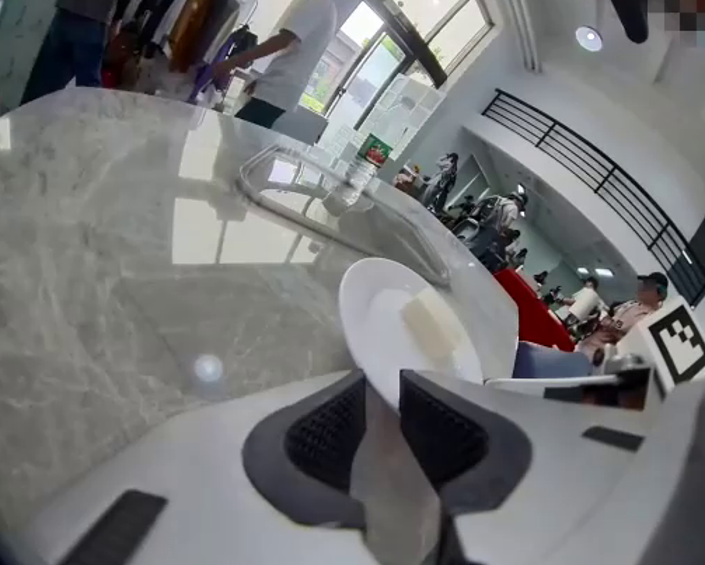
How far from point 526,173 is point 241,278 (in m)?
5.060

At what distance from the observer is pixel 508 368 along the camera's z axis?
26.8 centimetres

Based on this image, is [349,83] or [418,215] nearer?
[418,215]

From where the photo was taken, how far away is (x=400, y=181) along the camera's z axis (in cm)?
341.5

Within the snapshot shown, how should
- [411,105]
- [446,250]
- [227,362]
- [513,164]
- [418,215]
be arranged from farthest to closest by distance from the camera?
[513,164] → [418,215] → [446,250] → [411,105] → [227,362]

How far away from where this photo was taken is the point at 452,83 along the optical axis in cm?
267.0

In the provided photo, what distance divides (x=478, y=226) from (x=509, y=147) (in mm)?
2591

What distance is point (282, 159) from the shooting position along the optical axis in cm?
33.2

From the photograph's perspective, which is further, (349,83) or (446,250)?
(349,83)

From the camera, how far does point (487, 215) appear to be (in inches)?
87.07

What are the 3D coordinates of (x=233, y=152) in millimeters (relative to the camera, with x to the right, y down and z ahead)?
(-179, -184, 259)

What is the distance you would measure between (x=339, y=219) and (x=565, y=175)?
4.682 meters

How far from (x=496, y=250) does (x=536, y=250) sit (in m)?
3.345

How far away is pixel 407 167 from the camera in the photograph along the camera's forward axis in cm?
352.9

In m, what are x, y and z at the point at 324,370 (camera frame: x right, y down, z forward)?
(-0.019, 0.057, 0.134)

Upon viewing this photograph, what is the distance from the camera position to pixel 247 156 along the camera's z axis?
27.3cm

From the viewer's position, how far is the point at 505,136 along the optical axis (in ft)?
9.736
